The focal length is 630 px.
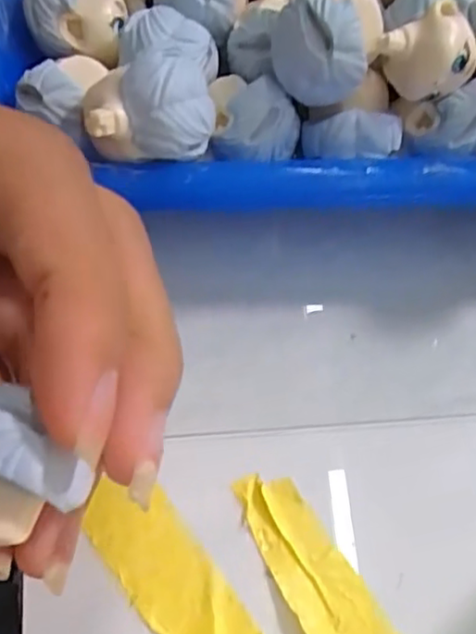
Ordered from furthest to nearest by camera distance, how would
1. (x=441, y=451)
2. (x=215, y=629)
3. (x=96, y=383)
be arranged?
(x=441, y=451)
(x=215, y=629)
(x=96, y=383)

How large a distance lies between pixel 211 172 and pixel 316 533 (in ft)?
0.287

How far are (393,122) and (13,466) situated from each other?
118 mm

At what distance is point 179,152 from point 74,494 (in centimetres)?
8.2

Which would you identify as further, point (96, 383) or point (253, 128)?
point (253, 128)

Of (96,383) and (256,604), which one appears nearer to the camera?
(96,383)

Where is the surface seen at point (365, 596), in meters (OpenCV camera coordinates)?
(0.030, 0.065, 0.141)

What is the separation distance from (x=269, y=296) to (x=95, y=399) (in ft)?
0.274

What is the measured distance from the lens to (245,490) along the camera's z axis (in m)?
0.147

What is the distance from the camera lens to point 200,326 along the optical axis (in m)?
0.163

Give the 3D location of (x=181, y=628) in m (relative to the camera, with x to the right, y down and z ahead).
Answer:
(-0.013, 0.070, 0.135)

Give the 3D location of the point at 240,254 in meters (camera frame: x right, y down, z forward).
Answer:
(0.001, -0.015, 0.158)

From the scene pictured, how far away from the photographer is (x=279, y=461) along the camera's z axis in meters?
0.150

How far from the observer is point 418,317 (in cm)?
16.6

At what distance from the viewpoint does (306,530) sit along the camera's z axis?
14.5 cm

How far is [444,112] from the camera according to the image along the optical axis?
15.6cm

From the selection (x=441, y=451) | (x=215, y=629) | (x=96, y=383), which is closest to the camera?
(x=96, y=383)

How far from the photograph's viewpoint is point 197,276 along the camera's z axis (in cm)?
16.0

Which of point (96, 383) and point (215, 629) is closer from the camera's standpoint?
point (96, 383)

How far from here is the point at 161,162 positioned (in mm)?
146

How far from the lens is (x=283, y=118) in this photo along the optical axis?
15.5 cm

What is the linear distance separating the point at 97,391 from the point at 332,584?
85 mm

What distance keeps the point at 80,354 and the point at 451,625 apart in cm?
11.0
